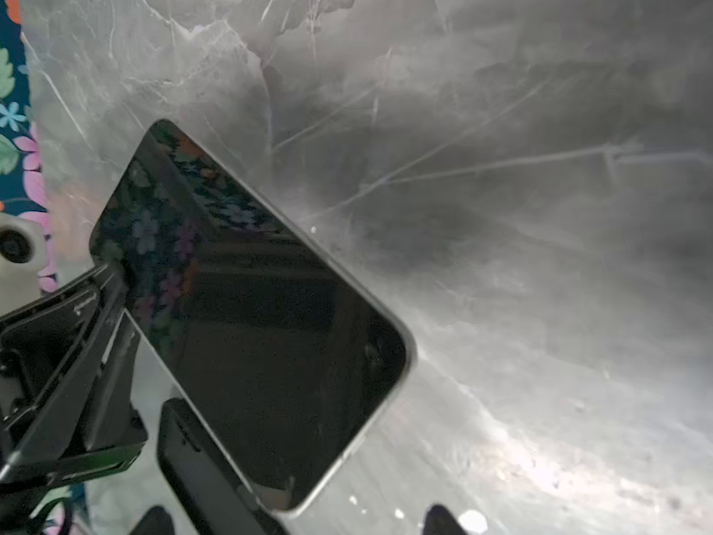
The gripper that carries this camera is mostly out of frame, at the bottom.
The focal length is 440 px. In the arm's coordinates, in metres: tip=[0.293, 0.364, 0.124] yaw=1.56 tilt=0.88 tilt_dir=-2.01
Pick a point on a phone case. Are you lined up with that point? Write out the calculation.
Phone case: at (226, 515)
Going straight down, the gripper lands at: (501, 388)
Error right in the image: about -0.173 m
Error up in the image: about -0.135 m
Image right, in the arm's axes = (cos(yaw), sin(yaw)) = (cos(1.56), sin(1.56)) = (0.011, 1.000)
Image up, in the arm's axes = (-sin(yaw), cos(yaw)) = (-1.000, 0.011)
Move = error right * image right + error up * image up = -0.173 * (0.011, 1.000) + (-0.135) * (-1.000, 0.011) = (0.133, -0.174) m
Goal = tip + move = (0.293, 0.364) + (0.133, -0.174) = (0.426, 0.190) m
Length of the move = sqrt(0.133^2 + (-0.174)^2) = 0.219 m
Lined up (within 0.02 m)? 0.219 >= 0.02, so no
